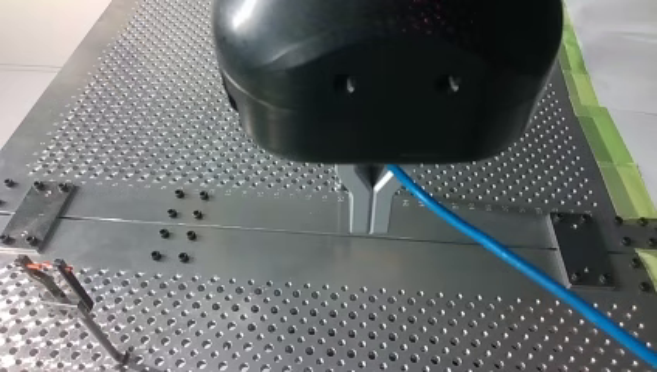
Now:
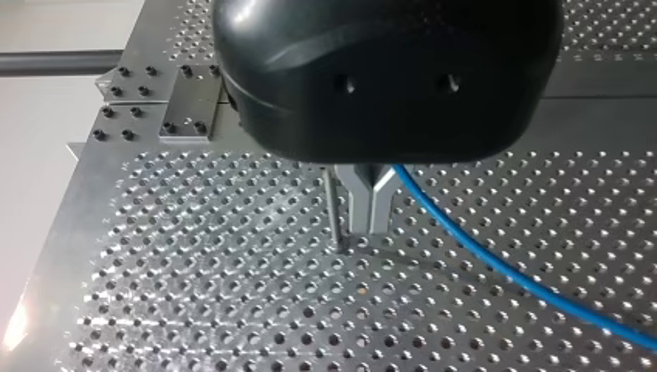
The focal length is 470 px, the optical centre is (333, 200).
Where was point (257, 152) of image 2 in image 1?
[76, 267]
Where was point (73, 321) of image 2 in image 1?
out of view
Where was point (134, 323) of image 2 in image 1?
out of view
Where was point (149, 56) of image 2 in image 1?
[12, 168]
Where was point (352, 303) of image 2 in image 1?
out of view
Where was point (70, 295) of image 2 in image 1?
out of view
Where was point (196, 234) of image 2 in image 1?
out of view
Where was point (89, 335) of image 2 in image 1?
out of view
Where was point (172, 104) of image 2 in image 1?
[16, 216]
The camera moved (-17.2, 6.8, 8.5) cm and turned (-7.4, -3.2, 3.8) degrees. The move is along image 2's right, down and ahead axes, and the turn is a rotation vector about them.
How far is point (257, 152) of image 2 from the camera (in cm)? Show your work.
Match in image 1: (76, 267)
Lens distortion: small
Corrected for the turn = (76, 267) rotated by (7.4, 3.2, -3.8) degrees = (115, 220)
Parallax in x = 115 - 257 = -142 px
Pixels from centre = 115 - 333 = -218 px
Depth = (focal length × move right - pixels from centre × move ahead) / parallax = (470 × (-17.2) - (-218) × 8.5) / (-142) = (-8084 - (-1853)) / (-142) = -6231 / (-142) = 43.9 cm
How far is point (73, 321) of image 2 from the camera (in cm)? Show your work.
Match in image 1: out of view, so can't triangulate
Estimated depth ≈ 36.4 cm
